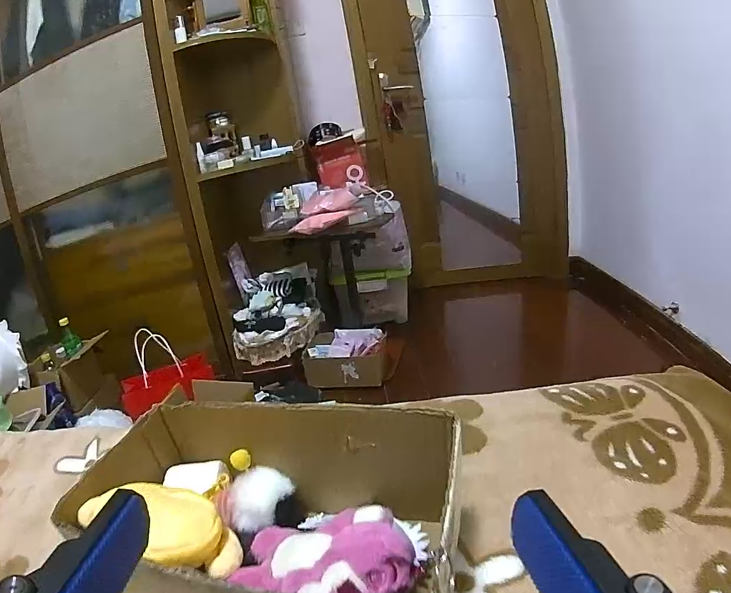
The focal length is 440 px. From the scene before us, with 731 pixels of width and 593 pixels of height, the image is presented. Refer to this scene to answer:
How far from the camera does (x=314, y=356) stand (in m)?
1.28

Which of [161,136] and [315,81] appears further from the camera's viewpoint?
[315,81]

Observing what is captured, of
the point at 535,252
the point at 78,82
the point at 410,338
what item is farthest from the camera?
the point at 535,252

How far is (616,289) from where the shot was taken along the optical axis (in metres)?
1.68

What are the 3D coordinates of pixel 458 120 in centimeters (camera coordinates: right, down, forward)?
(41.9, -79.9, 184.7)

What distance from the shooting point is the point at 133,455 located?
0.29 m

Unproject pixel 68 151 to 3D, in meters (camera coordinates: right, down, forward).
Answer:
(-0.954, -0.528, 1.167)

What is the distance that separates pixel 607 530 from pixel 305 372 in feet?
3.66

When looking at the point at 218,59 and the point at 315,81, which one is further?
the point at 315,81

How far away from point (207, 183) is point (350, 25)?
3.183 ft

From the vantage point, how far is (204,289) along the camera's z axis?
135.7 cm

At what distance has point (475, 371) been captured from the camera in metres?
1.39

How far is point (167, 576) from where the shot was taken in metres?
0.17

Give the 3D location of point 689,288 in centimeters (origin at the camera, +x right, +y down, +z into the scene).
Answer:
(109.2, -7.6, 120.2)

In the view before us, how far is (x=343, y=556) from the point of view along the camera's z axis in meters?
0.18

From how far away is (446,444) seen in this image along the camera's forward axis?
0.897ft

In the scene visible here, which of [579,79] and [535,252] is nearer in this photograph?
[579,79]

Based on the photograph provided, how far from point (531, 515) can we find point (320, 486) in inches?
10.03

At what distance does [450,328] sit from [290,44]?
1.36 meters

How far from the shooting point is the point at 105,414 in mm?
957

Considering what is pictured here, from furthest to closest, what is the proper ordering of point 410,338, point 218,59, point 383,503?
point 410,338 → point 218,59 → point 383,503

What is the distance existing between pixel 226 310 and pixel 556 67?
5.825 ft

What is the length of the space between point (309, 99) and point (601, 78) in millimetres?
1219
